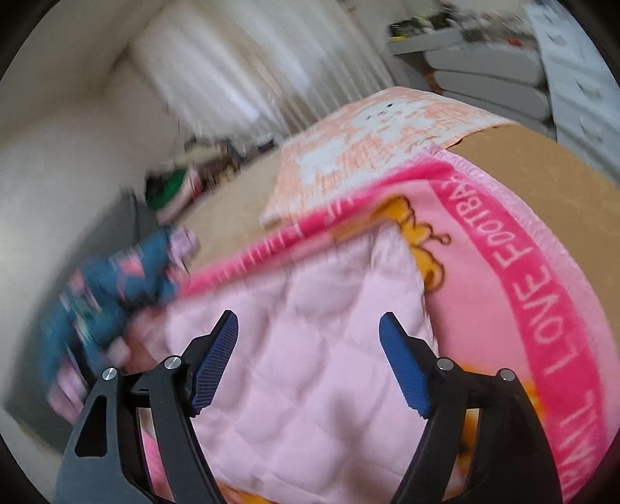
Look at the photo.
How far is it from the spot at (472, 118) over to the spot at (162, 87) (centimetres)?
280.9 centimetres
How much deeper does the spot at (341, 60) sit in the image than the spot at (456, 184) (centimetres)?
142.5 centimetres
If you stretched a string from the spot at (456, 184) straight to the spot at (341, 60), how long would it be (centimetres)?
230.8 centimetres
